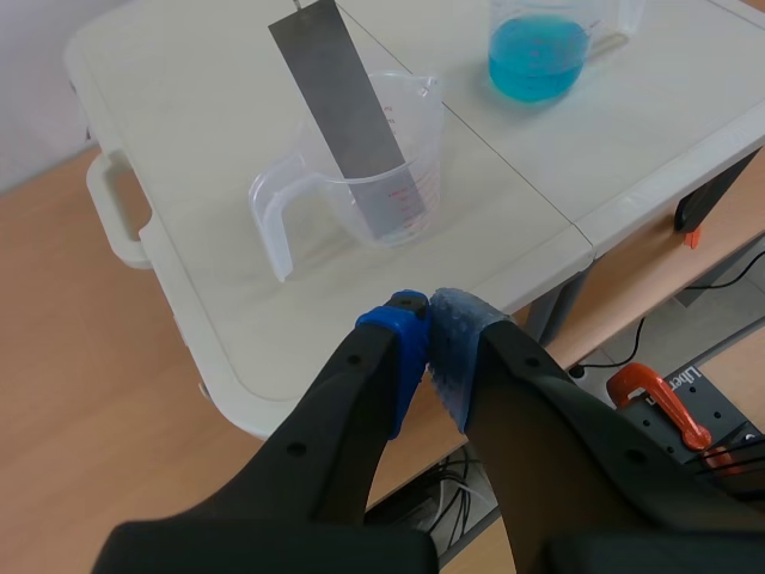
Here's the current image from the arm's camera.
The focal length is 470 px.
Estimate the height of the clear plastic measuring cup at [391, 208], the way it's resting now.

approx. 8.5 cm

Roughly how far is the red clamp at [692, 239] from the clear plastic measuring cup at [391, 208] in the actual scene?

approx. 43.4 cm

